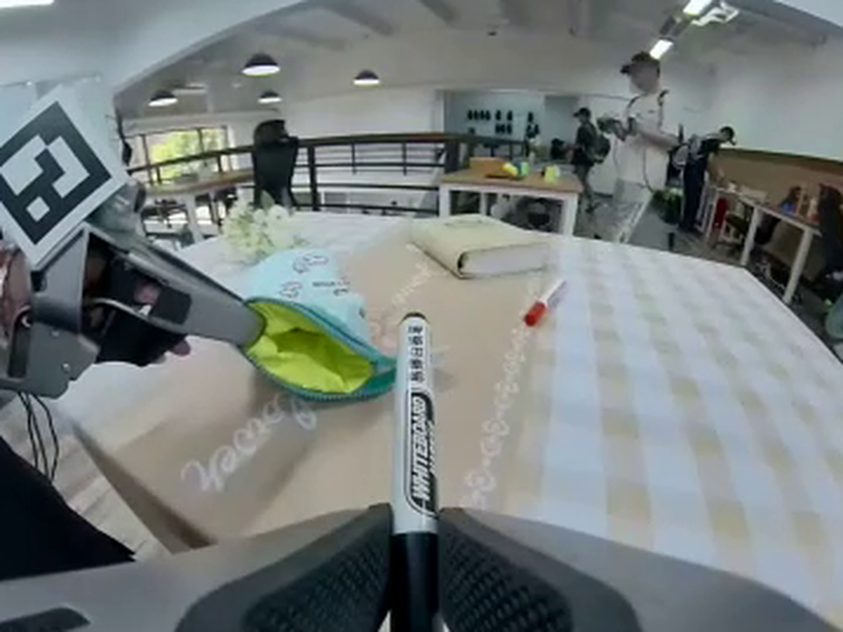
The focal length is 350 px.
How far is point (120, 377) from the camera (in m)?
0.30
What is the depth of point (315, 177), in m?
3.08
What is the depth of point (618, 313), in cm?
41.5
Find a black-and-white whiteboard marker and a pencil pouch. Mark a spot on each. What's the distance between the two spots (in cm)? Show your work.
Black-and-white whiteboard marker: at (414, 475), depth ≈ 11.4 cm
Pencil pouch: at (315, 348), depth ≈ 26.5 cm
Difference across the image ≈ 8.4 cm
Depth difference = 26.5 − 11.4 = 15.1 cm
Straight-line distance = √(difference across the image² + depth difference²) = √(8.4² + 15.1²) = 17.3 cm
